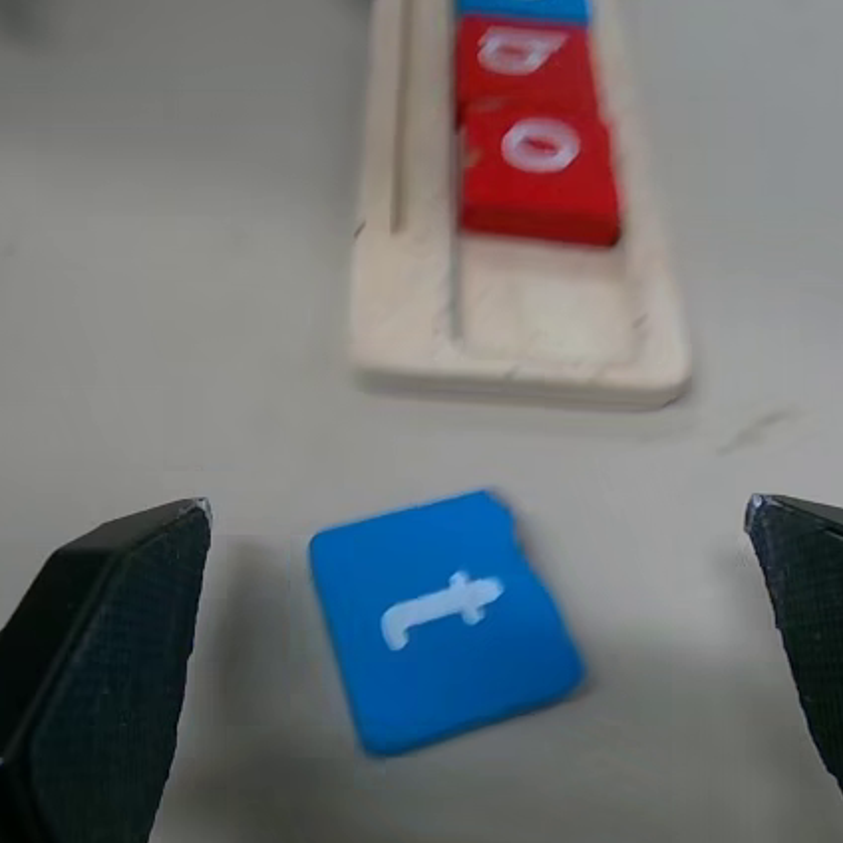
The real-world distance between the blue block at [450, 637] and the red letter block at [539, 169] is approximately 92 millimeters.
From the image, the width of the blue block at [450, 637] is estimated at 29 millimeters.
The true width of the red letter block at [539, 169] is 29 millimeters.
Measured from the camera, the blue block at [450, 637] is 102 millimeters away.
